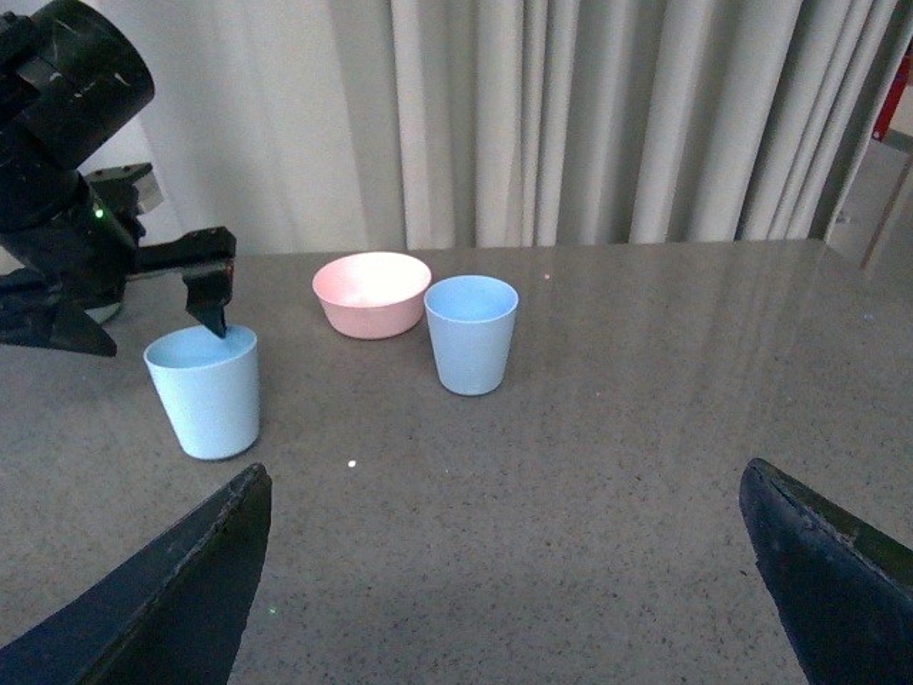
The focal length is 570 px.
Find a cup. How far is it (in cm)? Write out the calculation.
Position in the image: (204, 374)
Endpoints: (159, 394), (258, 390)
Size in the image = √((258 − 159)² + (394 − 390)²) = 99 px
Physical size ≈ 6.5 cm
Depth = focal length × physical size / size in the image = 570 × 6.5 / 99 = 37.4 cm
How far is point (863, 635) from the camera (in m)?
0.07
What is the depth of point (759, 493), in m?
0.09
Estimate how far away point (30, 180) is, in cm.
29.2
